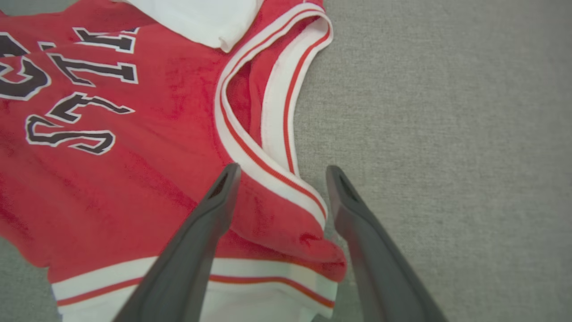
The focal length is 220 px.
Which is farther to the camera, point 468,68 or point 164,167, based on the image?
point 468,68

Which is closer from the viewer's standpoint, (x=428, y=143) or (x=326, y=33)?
(x=428, y=143)

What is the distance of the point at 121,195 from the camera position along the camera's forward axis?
5.14 inches

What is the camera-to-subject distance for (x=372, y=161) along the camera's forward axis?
135 millimetres

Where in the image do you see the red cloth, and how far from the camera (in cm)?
[134, 179], 13.2 cm

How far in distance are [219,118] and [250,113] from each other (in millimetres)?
21

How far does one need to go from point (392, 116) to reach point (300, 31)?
8.7 centimetres

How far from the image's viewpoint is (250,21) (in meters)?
0.150

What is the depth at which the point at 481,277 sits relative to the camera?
4.63 inches

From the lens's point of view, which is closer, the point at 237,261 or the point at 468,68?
the point at 237,261

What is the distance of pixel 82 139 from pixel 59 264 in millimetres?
75

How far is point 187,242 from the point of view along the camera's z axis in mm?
67

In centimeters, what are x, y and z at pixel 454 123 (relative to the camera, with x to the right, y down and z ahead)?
(11.1, -2.3, 14.1)

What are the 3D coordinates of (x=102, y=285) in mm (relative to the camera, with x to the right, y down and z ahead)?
(-98, 68, 113)

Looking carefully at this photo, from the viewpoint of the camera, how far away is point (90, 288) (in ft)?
0.367

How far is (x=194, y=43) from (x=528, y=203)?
238mm

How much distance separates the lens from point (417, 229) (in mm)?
125

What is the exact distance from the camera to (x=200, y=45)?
5.84 inches
